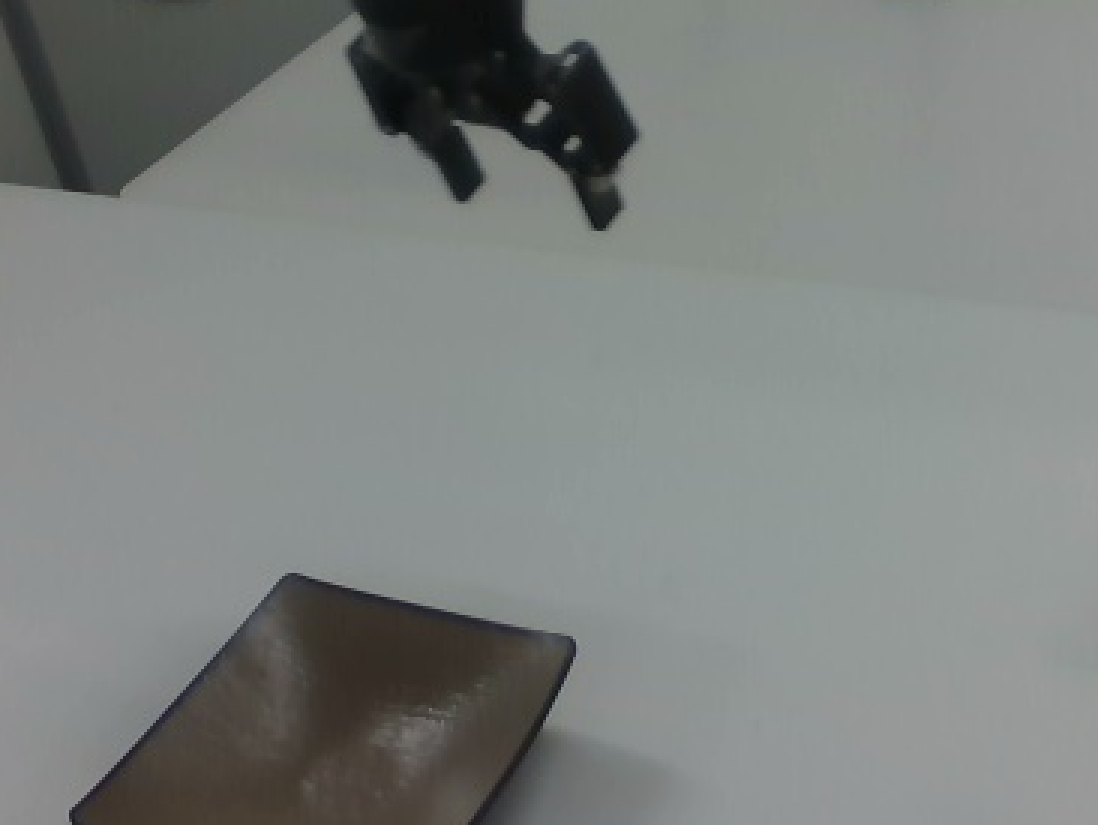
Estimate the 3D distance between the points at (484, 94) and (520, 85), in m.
0.021
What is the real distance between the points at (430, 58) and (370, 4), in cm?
3.6
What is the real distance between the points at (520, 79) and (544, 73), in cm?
1.2
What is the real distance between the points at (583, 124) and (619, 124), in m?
0.026
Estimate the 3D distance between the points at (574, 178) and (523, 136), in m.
0.034
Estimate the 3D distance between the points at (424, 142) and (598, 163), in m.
0.116
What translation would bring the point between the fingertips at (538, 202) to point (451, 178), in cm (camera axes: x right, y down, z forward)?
-4.5, -1.3, 1.1
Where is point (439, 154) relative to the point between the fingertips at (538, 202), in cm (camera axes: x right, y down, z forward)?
-5.0, -2.4, 0.0
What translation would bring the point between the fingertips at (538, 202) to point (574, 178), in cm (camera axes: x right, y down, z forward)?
1.7, -0.7, -5.6
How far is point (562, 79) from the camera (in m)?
0.817
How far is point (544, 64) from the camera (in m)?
0.830
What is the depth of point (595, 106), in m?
0.833
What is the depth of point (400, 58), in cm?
82.7
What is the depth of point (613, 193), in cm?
88.1
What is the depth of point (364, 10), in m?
0.817
